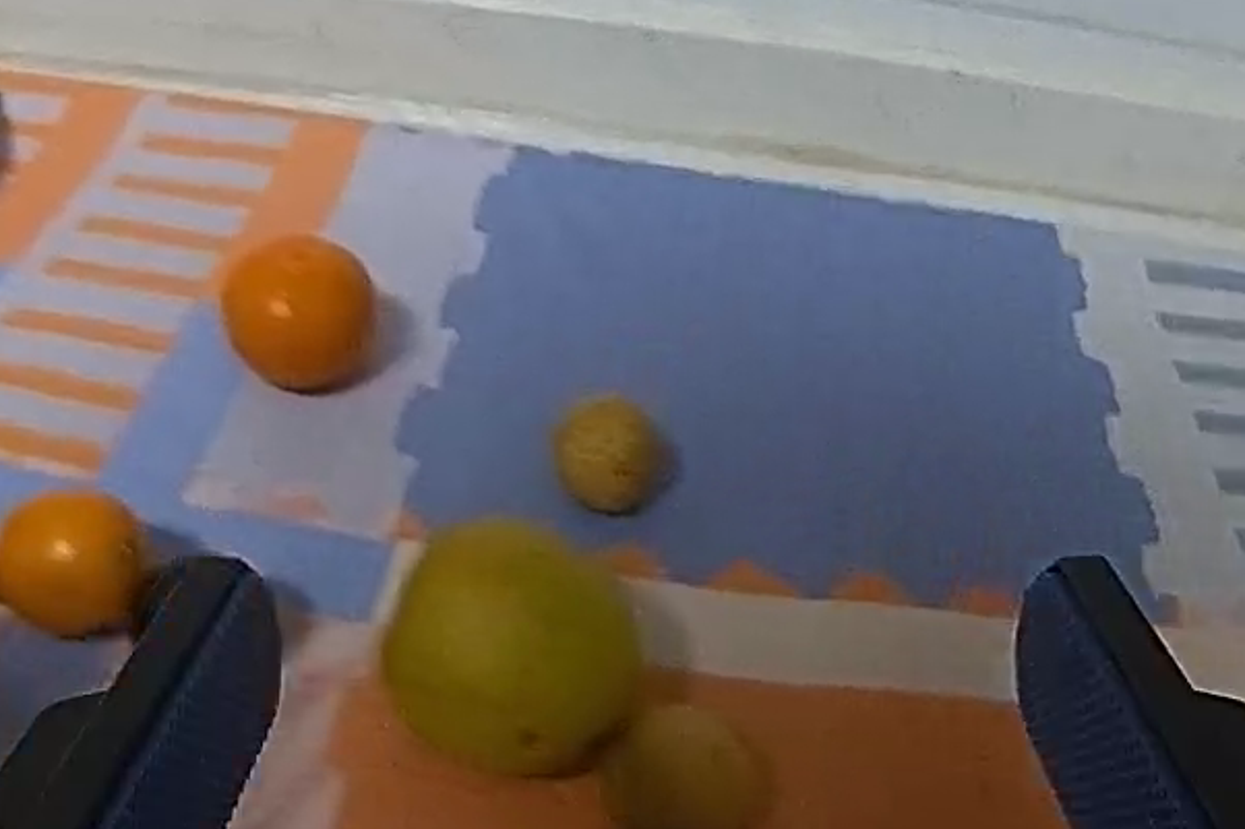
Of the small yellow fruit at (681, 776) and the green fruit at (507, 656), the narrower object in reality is the small yellow fruit.
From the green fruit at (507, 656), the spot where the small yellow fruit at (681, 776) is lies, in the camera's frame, 30 mm to the right, 24 mm down and 1 mm forward.
